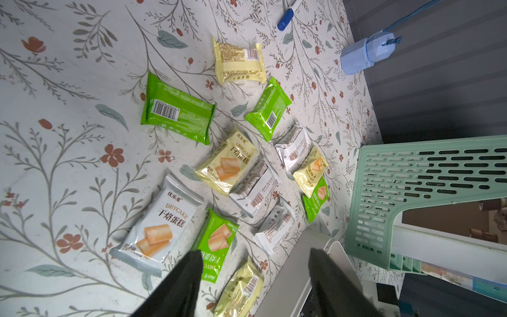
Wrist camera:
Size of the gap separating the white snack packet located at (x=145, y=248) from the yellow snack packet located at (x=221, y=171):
1.6 cm
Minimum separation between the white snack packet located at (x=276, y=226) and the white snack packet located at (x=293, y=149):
4.3 cm
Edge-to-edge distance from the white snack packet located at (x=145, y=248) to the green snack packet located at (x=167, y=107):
4.0 cm
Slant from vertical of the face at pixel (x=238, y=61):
76°
